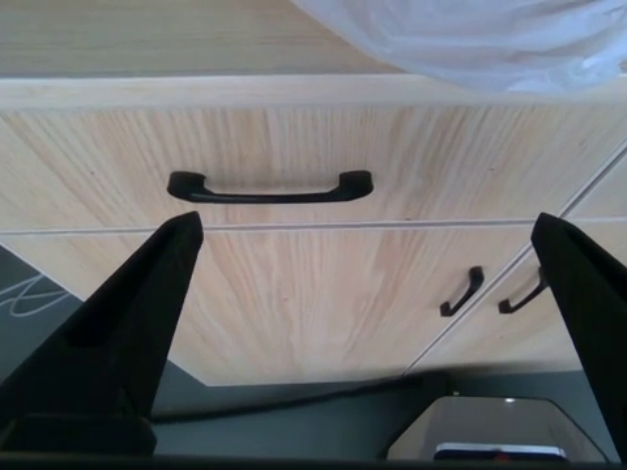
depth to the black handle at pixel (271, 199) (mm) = 266
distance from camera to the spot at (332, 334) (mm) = 591
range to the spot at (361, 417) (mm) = 911
